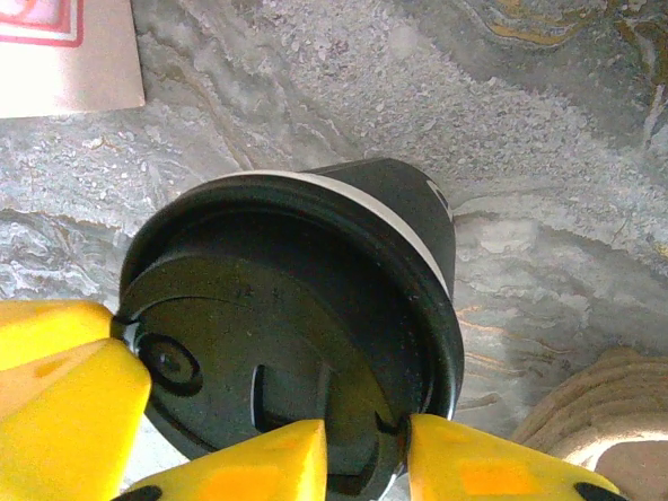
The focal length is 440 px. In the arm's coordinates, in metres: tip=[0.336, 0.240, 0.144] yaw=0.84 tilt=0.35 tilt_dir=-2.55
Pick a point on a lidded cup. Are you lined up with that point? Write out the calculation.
Lidded cup: at (281, 339)
Where the gripper would land: (370, 431)
Error right in the image: about -0.019 m
Error up in the image: about 0.020 m
Image right, in the arm's axes = (cos(yaw), sin(yaw)) = (cos(0.84), sin(0.84)) = (0.667, 0.745)
Image up, in the arm's axes = (-sin(yaw), cos(yaw)) = (-0.745, 0.667)
Move = error right * image right + error up * image up = -0.019 * (0.667, 0.745) + 0.020 * (-0.745, 0.667) = (-0.028, -0.001) m
New position = tip + move = (0.336, 0.240) + (-0.028, -0.001) = (0.308, 0.239) m
Length of the move = sqrt((-0.028)^2 + (-0.001)^2) = 0.028 m
Lined up (within 0.02 m)? 0.028 >= 0.02, so no
